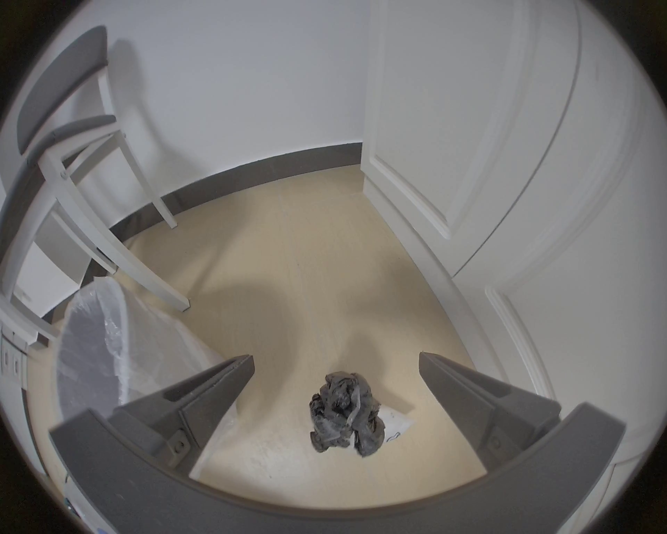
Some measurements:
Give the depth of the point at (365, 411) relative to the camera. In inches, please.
The depth is 5.2 inches.
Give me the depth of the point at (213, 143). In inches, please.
17.5 inches.
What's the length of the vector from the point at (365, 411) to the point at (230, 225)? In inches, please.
I get 22.3 inches.
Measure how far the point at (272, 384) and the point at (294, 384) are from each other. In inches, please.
Around 1.6 inches.
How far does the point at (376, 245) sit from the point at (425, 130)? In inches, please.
~10.9 inches
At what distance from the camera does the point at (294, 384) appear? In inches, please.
I'd say 10.9 inches.
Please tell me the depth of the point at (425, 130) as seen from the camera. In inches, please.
That's 9.0 inches.
